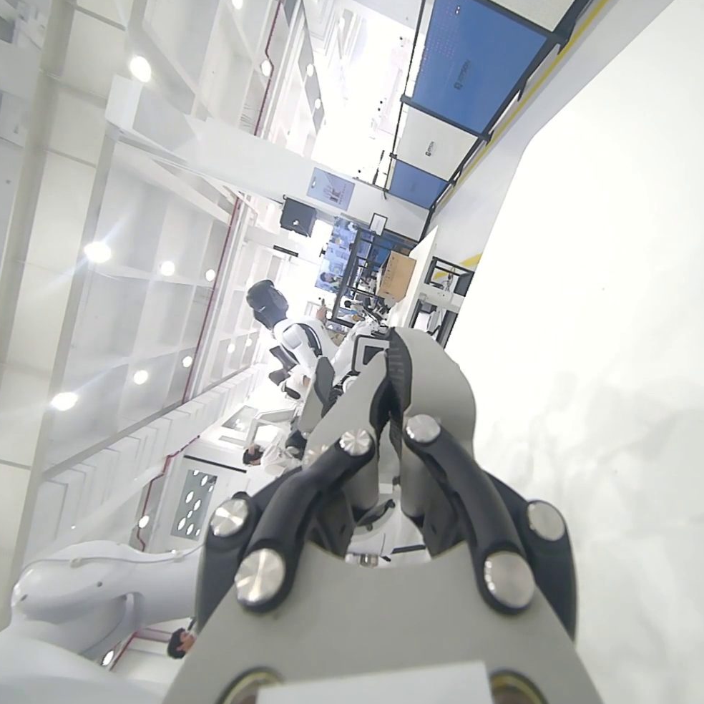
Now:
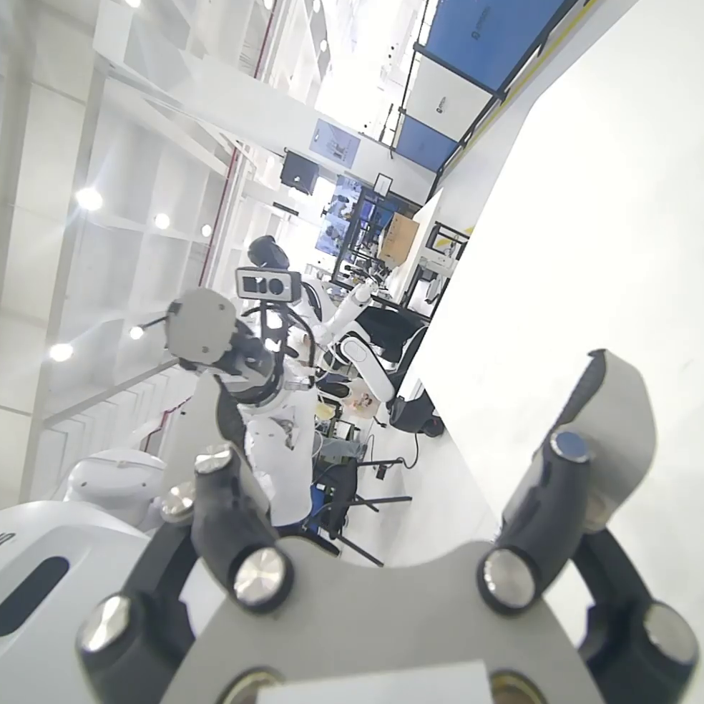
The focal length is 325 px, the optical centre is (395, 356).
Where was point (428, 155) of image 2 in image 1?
[420, 194]
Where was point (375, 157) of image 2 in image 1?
[369, 198]
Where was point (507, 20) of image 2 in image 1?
[488, 71]
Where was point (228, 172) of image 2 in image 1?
[231, 220]
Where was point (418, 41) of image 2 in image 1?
[405, 94]
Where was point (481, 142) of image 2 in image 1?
[470, 179]
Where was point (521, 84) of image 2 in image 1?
[504, 126]
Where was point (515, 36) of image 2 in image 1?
[497, 84]
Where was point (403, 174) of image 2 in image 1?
[397, 212]
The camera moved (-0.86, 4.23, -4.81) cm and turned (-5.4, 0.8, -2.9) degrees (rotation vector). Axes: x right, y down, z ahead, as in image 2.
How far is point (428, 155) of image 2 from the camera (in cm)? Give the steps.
Match in image 1: (420, 194)
Lens distortion: small
Corrected for the turn = (420, 194) rotated by (5.4, -0.8, 2.9) degrees = (426, 155)
Parallax in x = 426 - 428 = -2 px, too small to triangulate
Depth by eye: about 440.1 cm
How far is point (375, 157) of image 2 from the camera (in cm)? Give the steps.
Match in image 1: (369, 198)
Lens distortion: small
Corrected for the turn = (369, 198) rotated by (5.4, -0.8, 2.9) degrees = (372, 157)
Parallax in x = 372 - 375 = -3 px, too small to triangulate
Depth by eye: about 407.2 cm
